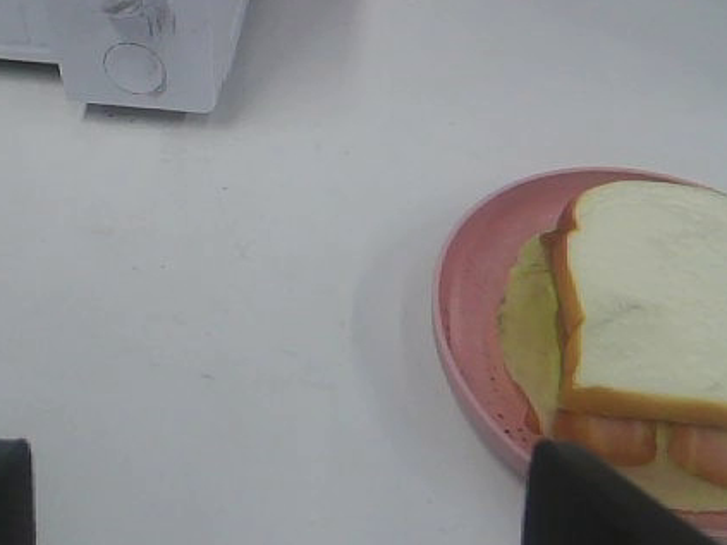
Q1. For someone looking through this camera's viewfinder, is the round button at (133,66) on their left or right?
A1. left

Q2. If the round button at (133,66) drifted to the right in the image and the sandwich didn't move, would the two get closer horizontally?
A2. yes

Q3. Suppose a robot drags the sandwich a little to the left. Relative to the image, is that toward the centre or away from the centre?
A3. toward the centre

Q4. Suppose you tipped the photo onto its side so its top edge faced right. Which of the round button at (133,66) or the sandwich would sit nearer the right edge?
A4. the round button

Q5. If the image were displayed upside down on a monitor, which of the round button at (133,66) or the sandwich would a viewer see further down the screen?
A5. the round button

